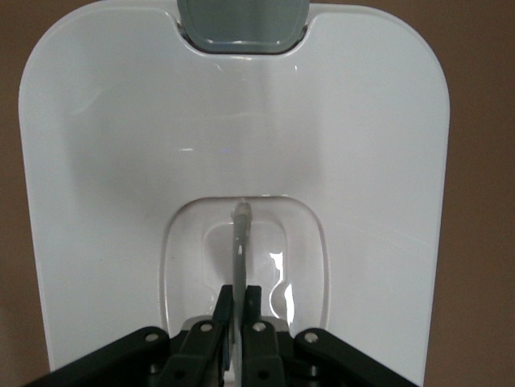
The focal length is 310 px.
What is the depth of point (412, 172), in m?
0.171
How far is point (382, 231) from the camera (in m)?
0.175
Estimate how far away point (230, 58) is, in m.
0.156
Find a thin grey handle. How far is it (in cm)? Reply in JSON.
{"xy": [240, 234], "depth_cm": 16.0}
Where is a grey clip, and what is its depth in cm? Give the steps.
Location: (242, 24)
Edge pixels: (179, 27), (305, 27)
Size in the image = 305 - 179 = 126 px
Actual size: about 6.2 cm
Distance = focal length * actual size / size in the image = 310 * 6.2 / 126 = 15.3 cm
